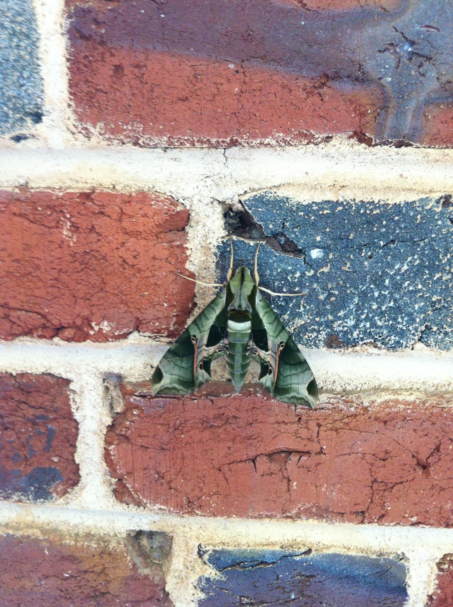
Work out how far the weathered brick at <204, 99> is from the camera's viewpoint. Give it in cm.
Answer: About 18.4 centimeters from the camera.
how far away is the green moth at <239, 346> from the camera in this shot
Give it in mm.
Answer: It's about 205 millimeters away.
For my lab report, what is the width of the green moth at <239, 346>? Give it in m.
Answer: 0.058 meters wide.
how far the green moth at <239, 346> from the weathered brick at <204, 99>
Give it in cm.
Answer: ~9.2 centimeters
